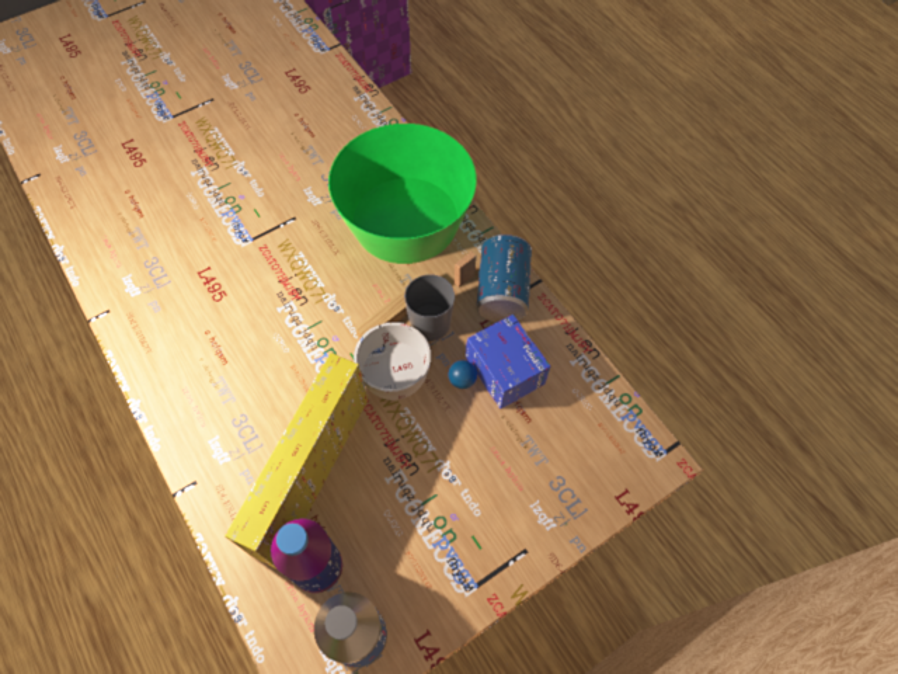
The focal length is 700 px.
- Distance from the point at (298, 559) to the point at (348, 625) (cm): 9.0
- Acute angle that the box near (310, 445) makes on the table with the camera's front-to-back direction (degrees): 23
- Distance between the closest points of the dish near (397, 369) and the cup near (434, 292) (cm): 0.7
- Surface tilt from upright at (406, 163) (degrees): 15
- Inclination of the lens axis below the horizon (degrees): 62
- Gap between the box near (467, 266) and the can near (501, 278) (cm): 0.6
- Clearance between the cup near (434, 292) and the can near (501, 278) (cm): 3.4
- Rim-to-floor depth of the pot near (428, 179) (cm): 9.6
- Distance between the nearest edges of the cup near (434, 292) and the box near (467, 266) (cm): 4.1
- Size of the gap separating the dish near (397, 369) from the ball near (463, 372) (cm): 2.7
